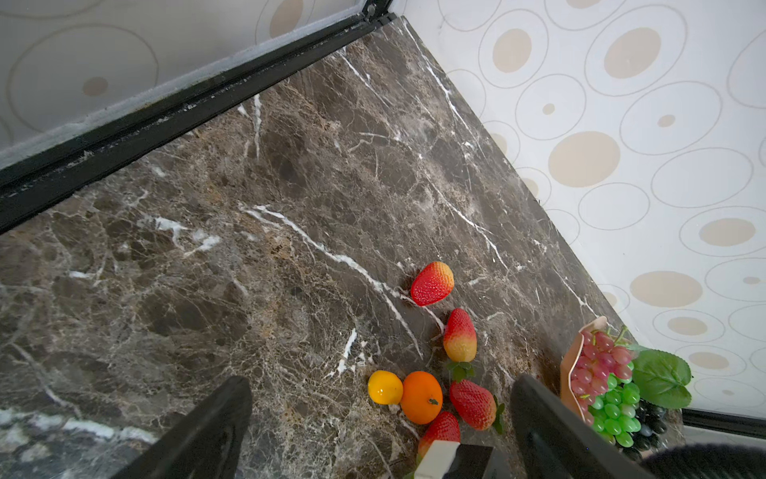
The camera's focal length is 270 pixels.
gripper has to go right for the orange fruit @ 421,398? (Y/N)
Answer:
Y
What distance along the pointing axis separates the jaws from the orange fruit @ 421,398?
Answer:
0.102 meters
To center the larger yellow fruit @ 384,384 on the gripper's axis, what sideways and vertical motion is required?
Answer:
right by 0.006 meters, then down by 0.133 meters
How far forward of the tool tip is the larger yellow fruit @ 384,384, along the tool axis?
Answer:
0.101 meters
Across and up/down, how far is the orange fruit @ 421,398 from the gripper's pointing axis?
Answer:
right by 0.041 meters, then down by 0.152 meters
